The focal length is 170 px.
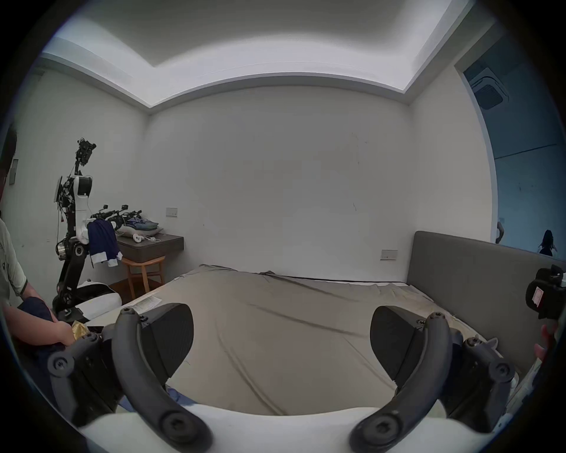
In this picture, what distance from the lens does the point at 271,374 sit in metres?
0.428

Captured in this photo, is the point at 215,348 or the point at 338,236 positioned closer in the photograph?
the point at 215,348

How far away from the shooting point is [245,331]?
66.2 cm

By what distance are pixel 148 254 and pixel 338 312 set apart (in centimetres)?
144.0

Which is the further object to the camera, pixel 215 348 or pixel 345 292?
pixel 345 292

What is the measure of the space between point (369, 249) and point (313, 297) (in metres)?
0.666

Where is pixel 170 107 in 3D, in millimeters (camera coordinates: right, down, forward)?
(-1431, -1523, 1443)

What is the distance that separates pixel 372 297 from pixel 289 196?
1013 millimetres

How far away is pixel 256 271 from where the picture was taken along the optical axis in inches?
57.69

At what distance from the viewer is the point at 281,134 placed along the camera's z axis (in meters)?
1.337

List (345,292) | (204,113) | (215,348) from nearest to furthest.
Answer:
1. (215,348)
2. (345,292)
3. (204,113)

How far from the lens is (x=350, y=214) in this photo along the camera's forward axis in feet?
4.352

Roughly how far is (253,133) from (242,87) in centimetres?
62.0

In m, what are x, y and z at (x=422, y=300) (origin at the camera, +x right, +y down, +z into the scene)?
(1.033, 0.541, 0.883)

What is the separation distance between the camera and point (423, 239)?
1.081 meters

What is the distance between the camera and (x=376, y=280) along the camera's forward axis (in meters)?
1.335

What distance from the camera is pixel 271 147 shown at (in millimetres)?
1358

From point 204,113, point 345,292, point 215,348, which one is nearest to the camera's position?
point 215,348

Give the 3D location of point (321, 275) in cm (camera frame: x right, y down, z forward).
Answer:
(33.1, 41.8, 139.6)

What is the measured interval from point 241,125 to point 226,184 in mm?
591

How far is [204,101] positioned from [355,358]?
2430 mm

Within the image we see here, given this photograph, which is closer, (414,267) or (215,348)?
(215,348)

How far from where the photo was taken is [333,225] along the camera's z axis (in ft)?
4.432
